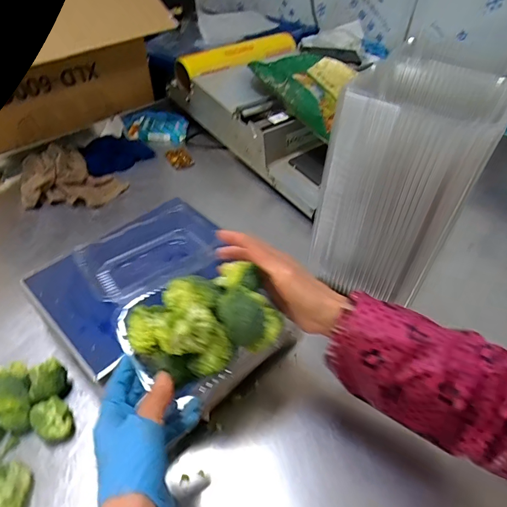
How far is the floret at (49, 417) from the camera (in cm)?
48.4
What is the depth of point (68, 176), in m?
0.78
